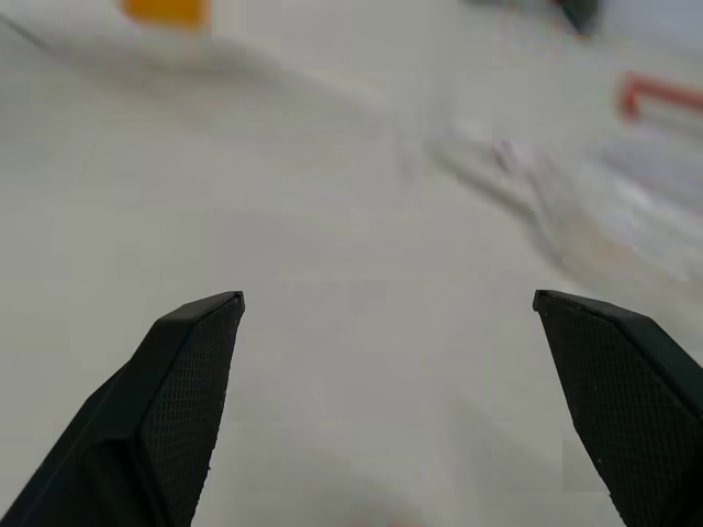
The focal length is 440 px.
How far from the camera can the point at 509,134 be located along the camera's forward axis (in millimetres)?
317

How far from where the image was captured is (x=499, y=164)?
29.0cm

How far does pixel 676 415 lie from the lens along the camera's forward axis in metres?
0.060

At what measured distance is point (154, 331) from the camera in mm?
73

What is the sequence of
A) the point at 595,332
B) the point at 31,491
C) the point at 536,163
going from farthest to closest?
the point at 536,163
the point at 595,332
the point at 31,491

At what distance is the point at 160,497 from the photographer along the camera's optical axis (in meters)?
0.062

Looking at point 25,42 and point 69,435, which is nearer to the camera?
point 69,435

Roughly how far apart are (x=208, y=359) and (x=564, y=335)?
7.2cm

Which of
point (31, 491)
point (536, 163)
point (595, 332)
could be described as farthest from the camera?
point (536, 163)

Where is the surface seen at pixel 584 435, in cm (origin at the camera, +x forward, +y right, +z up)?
(8.1, 4.5, -3.3)

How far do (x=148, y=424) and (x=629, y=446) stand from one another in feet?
0.242

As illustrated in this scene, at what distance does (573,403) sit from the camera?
0.085 m

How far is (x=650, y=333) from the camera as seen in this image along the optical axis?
0.234 feet

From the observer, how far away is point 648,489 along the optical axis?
6.5 cm

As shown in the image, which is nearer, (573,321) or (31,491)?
(31,491)

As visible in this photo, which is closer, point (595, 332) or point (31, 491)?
point (31, 491)

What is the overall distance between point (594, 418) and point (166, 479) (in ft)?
0.239

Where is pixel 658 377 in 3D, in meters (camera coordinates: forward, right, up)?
(0.063, 0.046, -0.017)

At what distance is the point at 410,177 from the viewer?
270 millimetres

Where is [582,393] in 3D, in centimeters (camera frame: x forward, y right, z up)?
(8.2, 4.5, -2.5)
